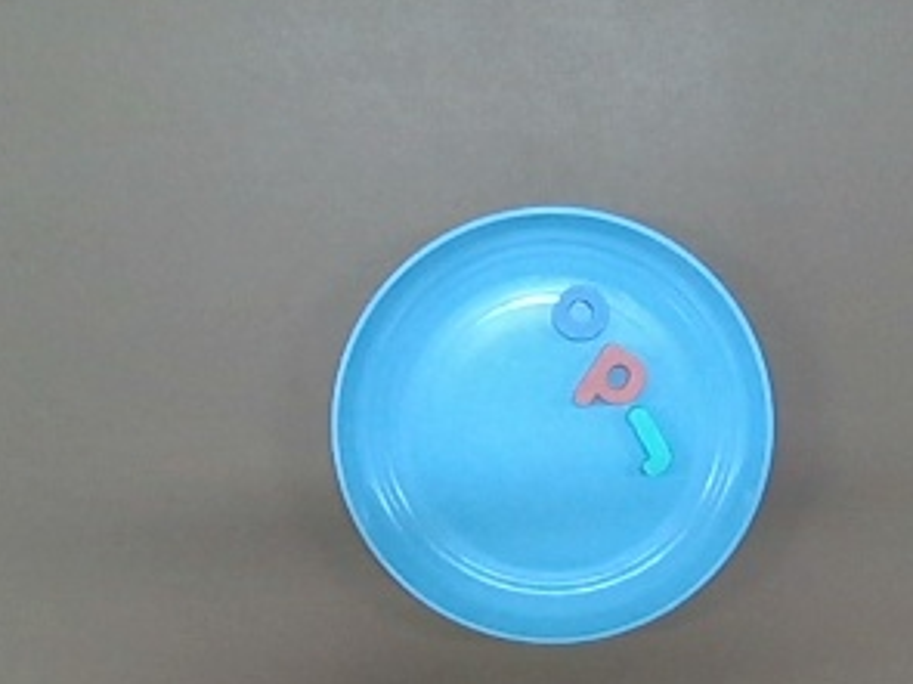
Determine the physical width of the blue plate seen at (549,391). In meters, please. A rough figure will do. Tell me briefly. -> In reality, the blue plate seen at (549,391) is 0.20 m wide.
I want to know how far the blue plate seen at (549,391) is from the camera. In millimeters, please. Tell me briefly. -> The camera is separated from the blue plate seen at (549,391) by 551 mm.
